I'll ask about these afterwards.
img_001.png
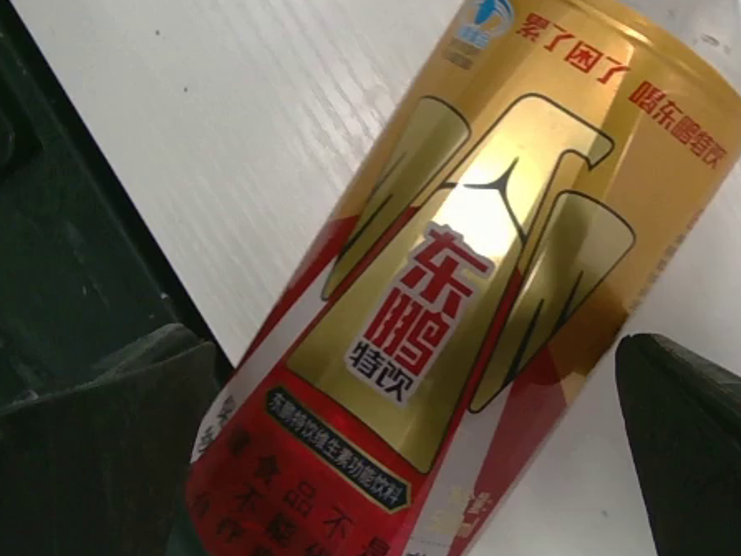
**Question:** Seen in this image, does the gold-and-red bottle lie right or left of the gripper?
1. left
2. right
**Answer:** 2

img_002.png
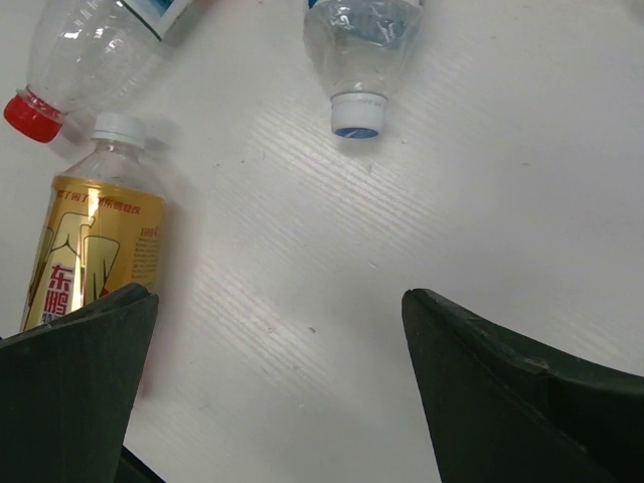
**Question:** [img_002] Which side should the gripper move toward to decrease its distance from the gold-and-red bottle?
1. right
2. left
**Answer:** 2

